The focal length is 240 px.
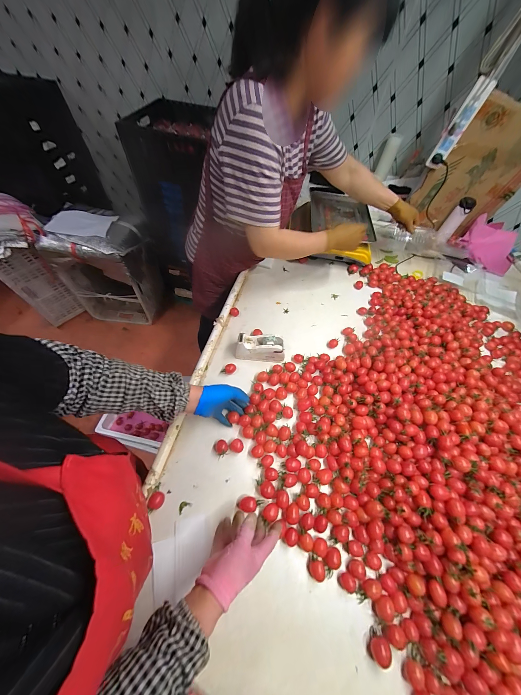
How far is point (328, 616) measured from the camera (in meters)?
0.425

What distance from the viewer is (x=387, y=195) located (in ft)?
2.727

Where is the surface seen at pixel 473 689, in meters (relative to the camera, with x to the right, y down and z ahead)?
(0.337, 0.540, 0.372)

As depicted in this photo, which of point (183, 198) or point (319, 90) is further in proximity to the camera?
point (183, 198)

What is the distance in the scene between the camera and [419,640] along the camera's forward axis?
406 millimetres

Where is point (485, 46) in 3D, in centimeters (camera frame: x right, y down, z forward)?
(82.1, -110.0, 85.9)

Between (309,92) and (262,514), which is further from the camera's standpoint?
(309,92)

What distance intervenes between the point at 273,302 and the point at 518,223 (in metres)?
1.136

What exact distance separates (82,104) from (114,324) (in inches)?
47.58

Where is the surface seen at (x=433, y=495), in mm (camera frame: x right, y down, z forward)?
(350, 299, 477)

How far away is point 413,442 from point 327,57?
857 millimetres

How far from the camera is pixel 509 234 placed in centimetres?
101.9

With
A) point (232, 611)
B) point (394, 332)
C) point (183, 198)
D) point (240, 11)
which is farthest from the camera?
point (183, 198)

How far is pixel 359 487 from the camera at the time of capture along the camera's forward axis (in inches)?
20.14

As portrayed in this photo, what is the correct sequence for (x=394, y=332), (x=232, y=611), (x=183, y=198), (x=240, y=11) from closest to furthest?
1. (x=232, y=611)
2. (x=240, y=11)
3. (x=394, y=332)
4. (x=183, y=198)

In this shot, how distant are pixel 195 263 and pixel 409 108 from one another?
3.731ft

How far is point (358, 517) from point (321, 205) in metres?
1.108

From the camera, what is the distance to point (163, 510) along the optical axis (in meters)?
0.484

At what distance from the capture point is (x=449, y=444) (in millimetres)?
514

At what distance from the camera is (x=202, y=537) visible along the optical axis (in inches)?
18.52

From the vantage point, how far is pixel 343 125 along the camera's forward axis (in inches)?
41.51

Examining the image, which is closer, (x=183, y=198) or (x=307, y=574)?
(x=307, y=574)

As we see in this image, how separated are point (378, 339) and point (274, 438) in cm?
43.7
